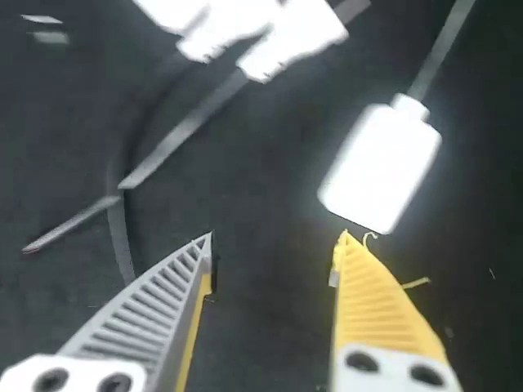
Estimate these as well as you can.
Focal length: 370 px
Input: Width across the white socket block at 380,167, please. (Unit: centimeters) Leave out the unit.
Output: 3.5
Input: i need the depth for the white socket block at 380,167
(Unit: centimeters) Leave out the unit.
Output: 14.2
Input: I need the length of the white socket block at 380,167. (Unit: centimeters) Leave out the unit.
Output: 5.2
